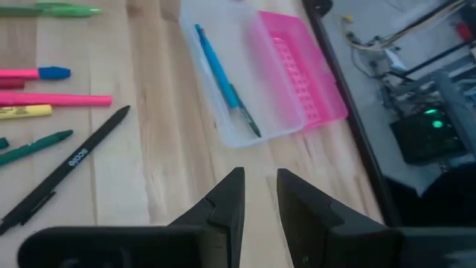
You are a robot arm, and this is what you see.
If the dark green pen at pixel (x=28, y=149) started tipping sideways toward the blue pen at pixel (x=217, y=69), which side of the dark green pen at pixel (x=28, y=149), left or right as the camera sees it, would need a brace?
right
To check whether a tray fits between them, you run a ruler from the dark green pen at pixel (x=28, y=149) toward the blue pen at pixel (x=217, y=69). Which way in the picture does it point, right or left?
right
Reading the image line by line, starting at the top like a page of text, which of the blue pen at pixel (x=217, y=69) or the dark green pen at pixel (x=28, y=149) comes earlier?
the blue pen
